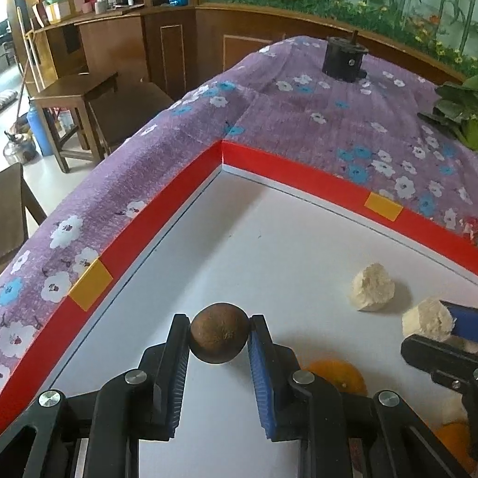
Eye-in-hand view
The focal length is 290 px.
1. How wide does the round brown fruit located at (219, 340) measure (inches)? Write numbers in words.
one inch
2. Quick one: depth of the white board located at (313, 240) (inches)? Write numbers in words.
seven inches
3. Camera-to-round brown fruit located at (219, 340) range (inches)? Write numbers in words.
four inches
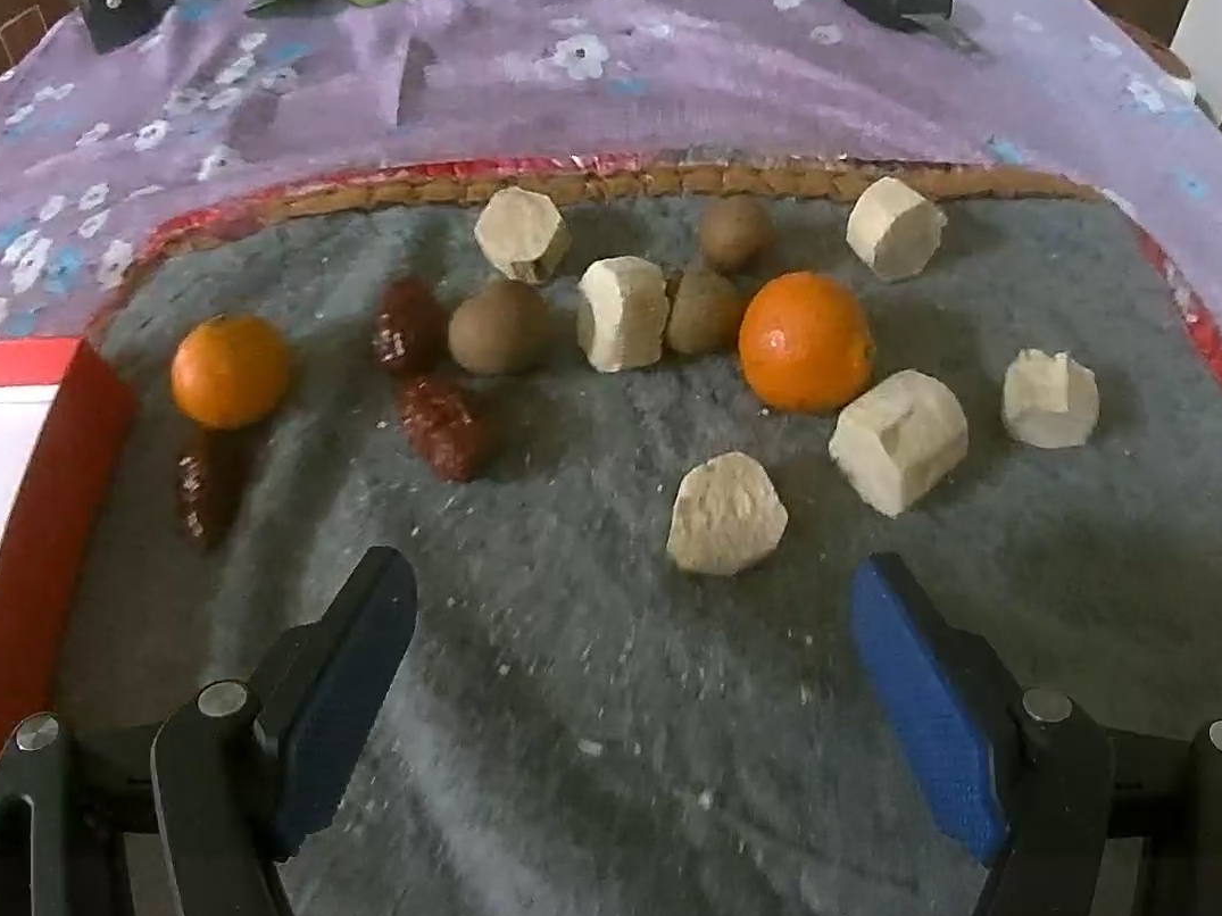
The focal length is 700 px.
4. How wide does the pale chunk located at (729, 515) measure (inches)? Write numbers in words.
one inch
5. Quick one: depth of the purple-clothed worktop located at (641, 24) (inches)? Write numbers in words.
eleven inches
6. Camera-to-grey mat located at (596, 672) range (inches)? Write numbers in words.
five inches
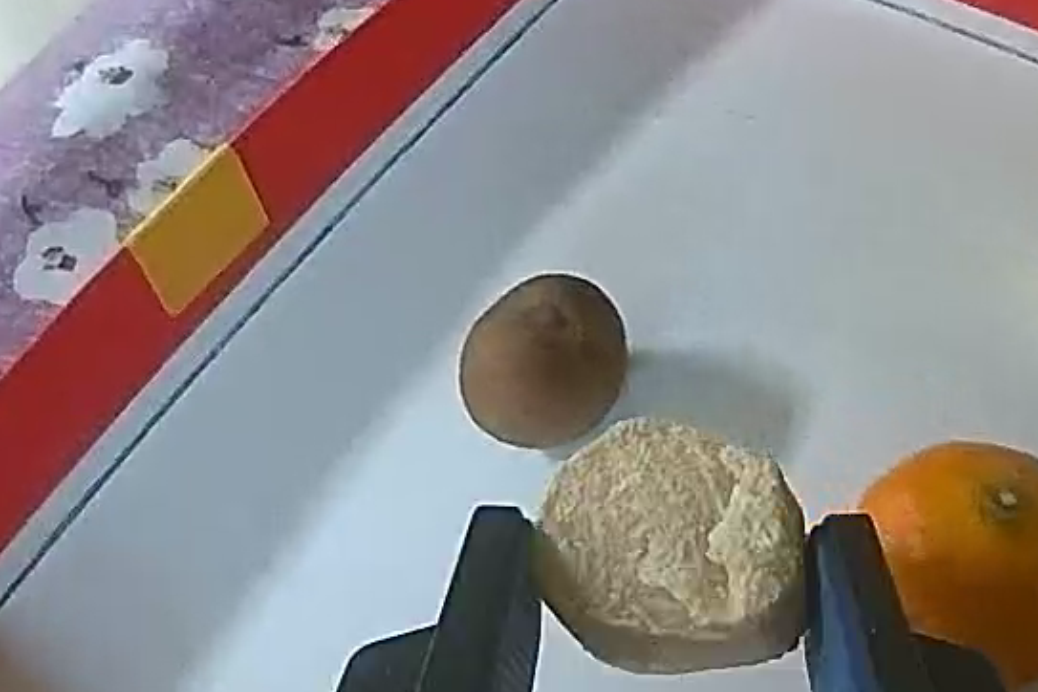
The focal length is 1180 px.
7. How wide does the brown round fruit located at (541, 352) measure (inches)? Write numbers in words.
one inch
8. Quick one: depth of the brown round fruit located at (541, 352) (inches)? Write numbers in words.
six inches
